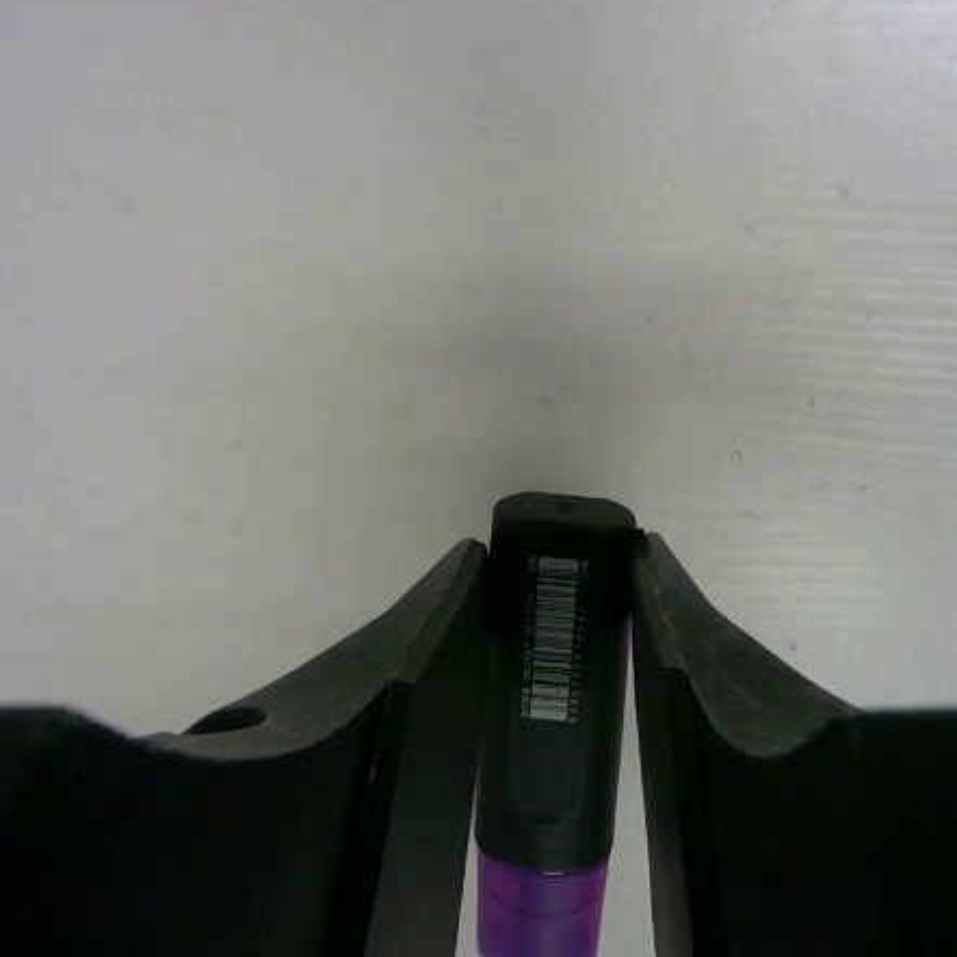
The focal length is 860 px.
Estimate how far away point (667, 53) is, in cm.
17.9
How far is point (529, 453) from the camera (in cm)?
21.2
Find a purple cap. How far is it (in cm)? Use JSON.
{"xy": [533, 912], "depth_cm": 15.4}
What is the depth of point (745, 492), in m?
0.206
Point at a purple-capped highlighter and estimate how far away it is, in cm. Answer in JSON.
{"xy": [561, 546], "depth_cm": 14.3}
